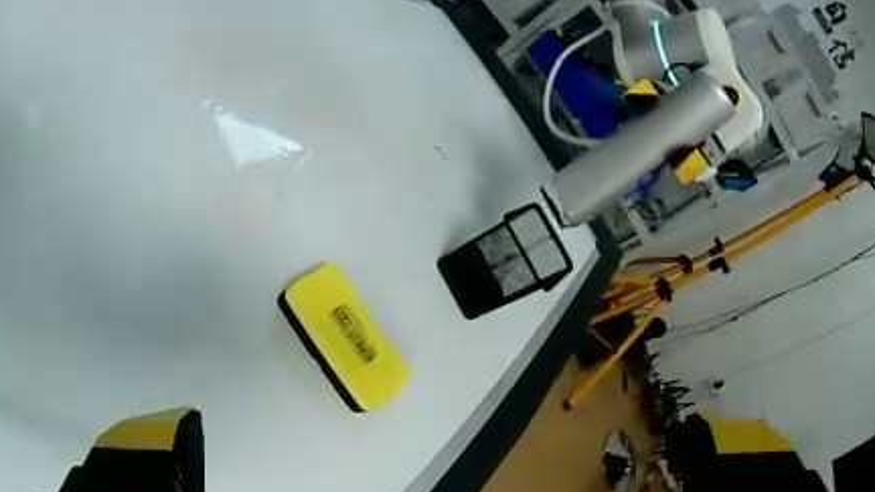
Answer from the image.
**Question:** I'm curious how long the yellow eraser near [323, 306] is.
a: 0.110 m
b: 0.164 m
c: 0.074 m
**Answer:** a

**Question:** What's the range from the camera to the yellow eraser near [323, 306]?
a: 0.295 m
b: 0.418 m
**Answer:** a

